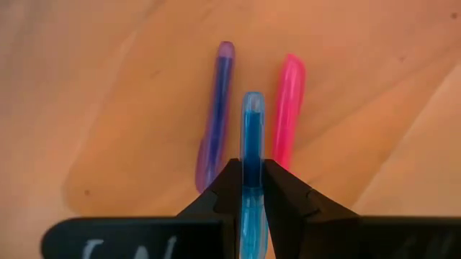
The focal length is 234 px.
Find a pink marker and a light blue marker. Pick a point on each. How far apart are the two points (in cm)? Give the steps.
Pink marker: at (288, 104), depth ≈ 12.8 cm
Light blue marker: at (251, 129), depth ≈ 11.3 cm
Offset across the image ≈ 2.5 cm
Depth offset = 12.8 - 11.3 = 1.5 cm
Total distance = √(offset across the image² + depth offset²) = √(2.5² + 1.5²) = 2.9 cm
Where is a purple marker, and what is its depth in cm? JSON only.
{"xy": [217, 108], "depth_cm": 13.3}
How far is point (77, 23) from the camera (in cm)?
13.1
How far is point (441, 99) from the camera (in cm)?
13.6
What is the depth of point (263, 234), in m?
0.115
